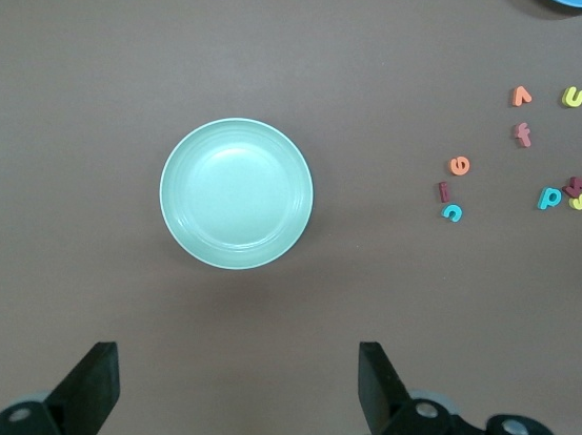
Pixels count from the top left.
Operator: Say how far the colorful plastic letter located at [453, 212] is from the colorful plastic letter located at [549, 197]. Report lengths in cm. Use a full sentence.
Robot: The straight-line distance between the colorful plastic letter located at [453, 212] and the colorful plastic letter located at [549, 197] is 14.0 cm.
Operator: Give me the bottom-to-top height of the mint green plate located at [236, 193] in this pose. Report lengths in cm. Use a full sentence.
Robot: In this pose, the height of the mint green plate located at [236, 193] is 2.1 cm.
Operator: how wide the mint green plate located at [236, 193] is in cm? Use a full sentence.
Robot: The width of the mint green plate located at [236, 193] is 19.7 cm.
